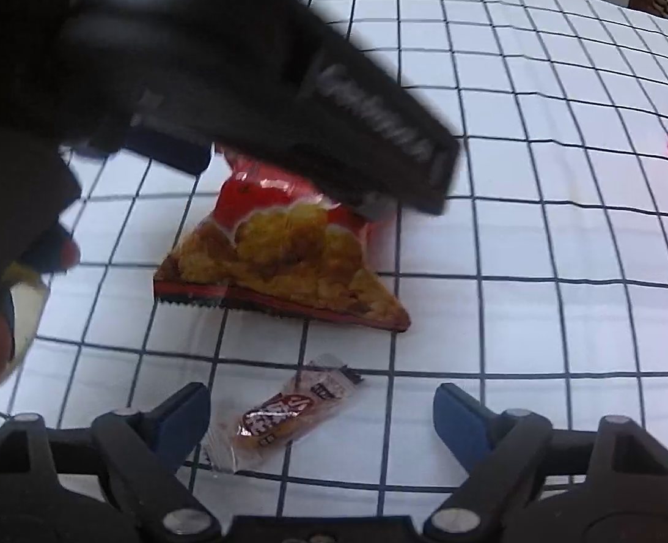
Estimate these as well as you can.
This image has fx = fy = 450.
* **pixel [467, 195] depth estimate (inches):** 9
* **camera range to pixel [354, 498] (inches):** 6
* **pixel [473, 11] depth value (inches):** 13
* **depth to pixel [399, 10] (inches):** 13
